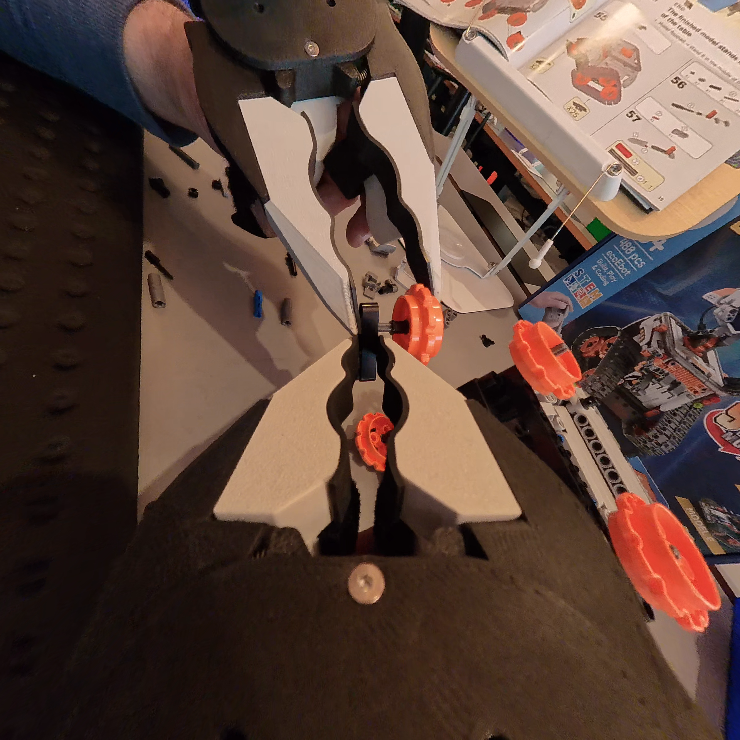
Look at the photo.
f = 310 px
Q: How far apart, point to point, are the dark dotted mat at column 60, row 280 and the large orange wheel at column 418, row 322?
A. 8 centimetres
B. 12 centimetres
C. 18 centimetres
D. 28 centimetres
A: C.
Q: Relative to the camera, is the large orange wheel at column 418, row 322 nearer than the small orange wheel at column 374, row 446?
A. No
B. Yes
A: B.
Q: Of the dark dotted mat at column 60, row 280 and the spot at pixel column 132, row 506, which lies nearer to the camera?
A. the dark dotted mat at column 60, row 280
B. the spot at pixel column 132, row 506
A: B.
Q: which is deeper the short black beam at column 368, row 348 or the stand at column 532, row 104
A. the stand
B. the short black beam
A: A.
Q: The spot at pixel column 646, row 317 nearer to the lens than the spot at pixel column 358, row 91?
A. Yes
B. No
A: B.
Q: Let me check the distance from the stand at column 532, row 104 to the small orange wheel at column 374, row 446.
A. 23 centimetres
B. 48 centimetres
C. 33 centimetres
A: C.
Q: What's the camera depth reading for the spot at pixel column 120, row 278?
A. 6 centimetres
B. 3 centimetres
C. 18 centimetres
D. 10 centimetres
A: C.
